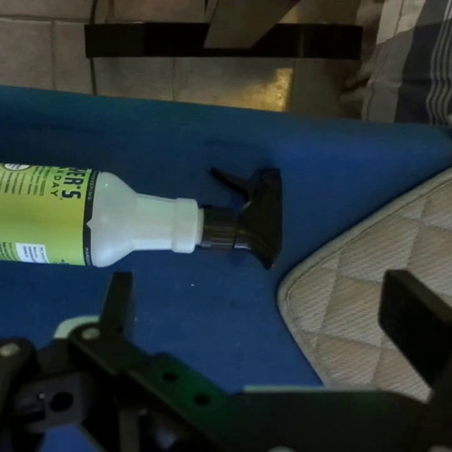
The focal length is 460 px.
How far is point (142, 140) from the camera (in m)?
0.350
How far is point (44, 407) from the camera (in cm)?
11.3
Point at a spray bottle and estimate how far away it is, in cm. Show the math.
Pixel: (1, 211)
Endpoints: (97, 266), (100, 171)
Apparent size = √((100 - 97)² + (266 - 171)²) = 95 px
Physical size ≈ 6.5 cm
Depth = focal length × physical size / apparent size = 460 × 6.5 / 95 = 31.5 cm
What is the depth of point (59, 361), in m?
0.113
